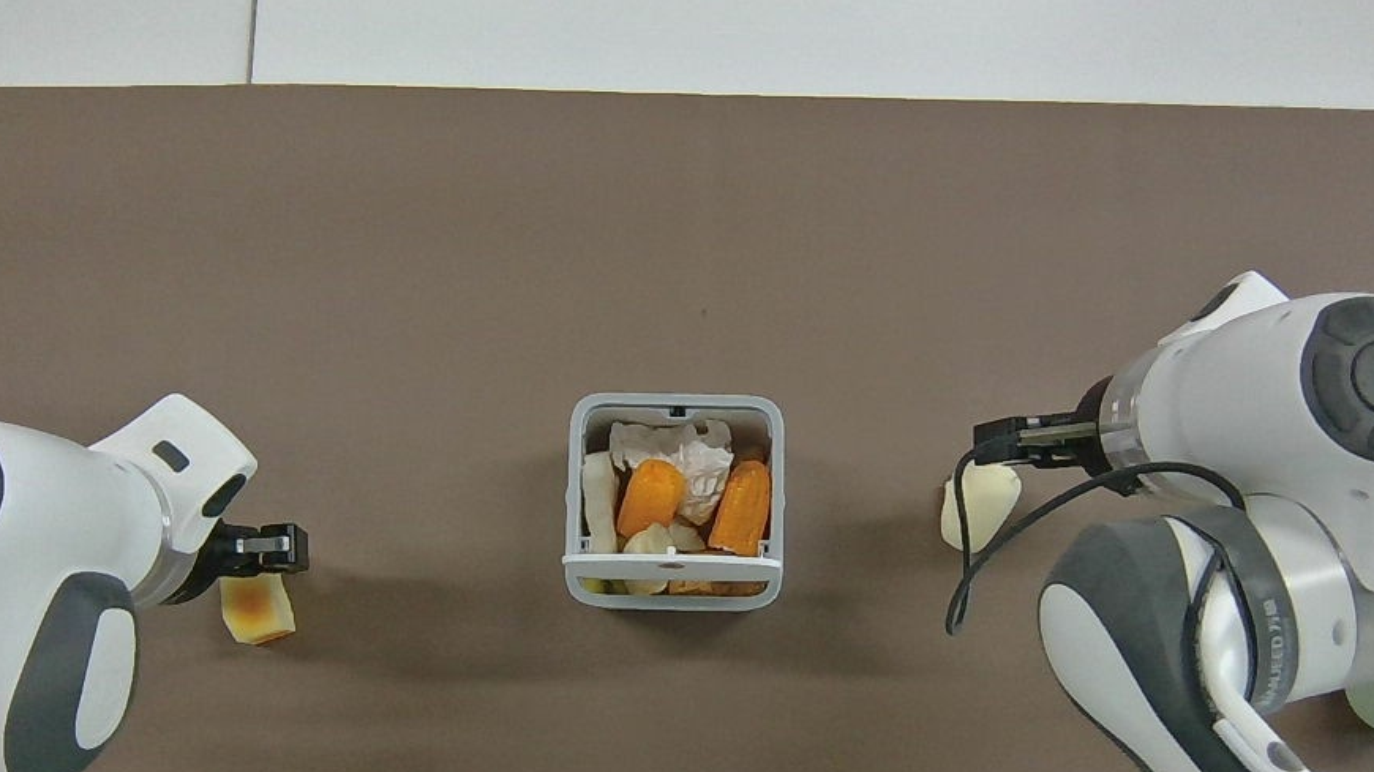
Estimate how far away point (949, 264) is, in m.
0.916
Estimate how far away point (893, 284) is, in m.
0.904
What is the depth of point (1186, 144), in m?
0.927
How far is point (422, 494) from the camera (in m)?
0.883
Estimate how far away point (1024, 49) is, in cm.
94.2
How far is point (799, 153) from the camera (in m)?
0.927
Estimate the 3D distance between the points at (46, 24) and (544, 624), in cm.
67.9
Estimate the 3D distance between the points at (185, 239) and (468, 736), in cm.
47.8
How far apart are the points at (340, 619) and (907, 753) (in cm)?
46.3
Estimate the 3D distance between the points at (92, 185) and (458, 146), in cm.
31.4
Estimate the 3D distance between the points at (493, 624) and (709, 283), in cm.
33.3
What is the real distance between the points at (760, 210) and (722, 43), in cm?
15.5
